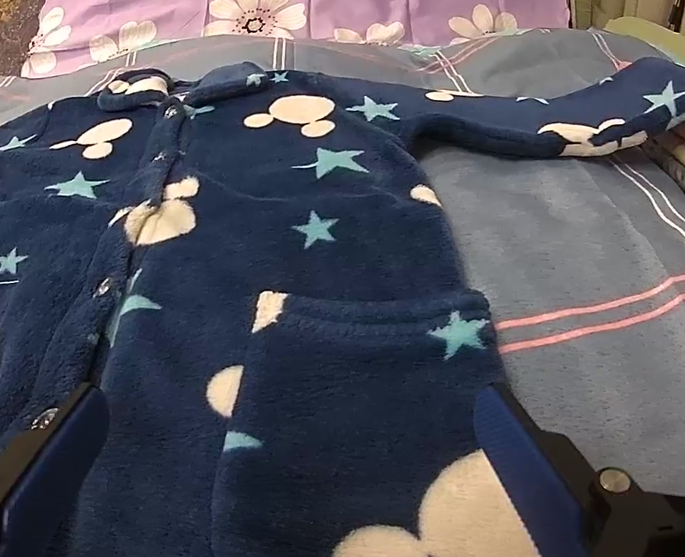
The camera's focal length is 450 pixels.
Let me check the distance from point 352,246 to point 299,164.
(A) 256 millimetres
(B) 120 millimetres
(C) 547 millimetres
B
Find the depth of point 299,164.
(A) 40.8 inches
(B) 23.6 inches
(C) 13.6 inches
C
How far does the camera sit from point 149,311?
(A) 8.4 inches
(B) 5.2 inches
A
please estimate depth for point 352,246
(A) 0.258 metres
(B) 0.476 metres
A
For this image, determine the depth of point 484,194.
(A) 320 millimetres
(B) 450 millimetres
A
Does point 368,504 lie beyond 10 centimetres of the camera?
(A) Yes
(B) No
A
